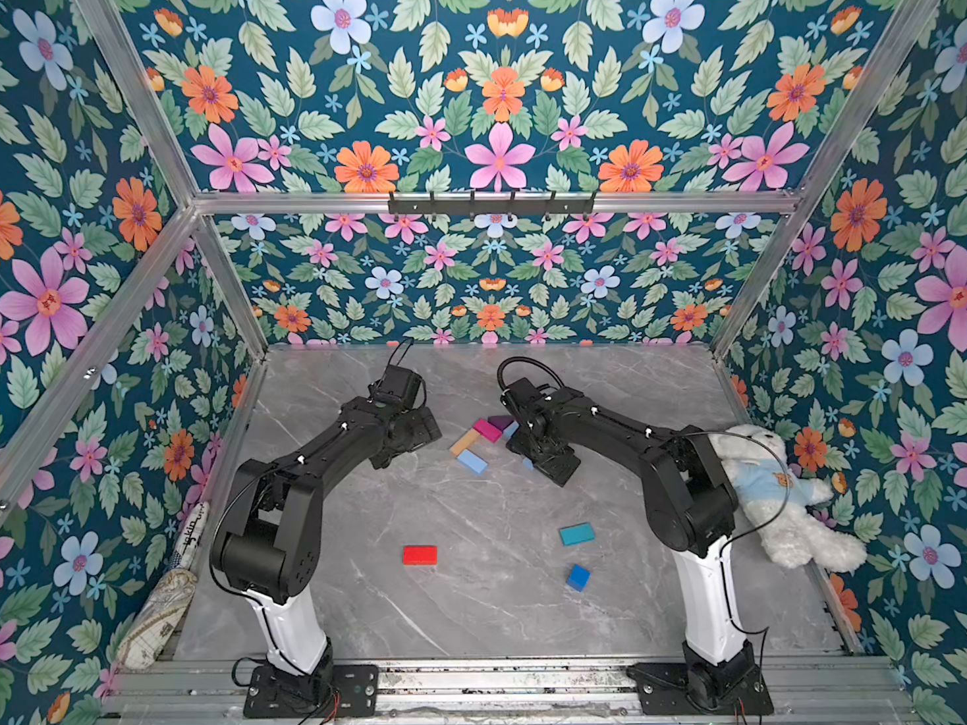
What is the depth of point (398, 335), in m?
1.240
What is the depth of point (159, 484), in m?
0.899
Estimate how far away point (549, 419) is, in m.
0.738
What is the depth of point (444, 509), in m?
0.953
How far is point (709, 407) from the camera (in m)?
1.114
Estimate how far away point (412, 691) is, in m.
0.767
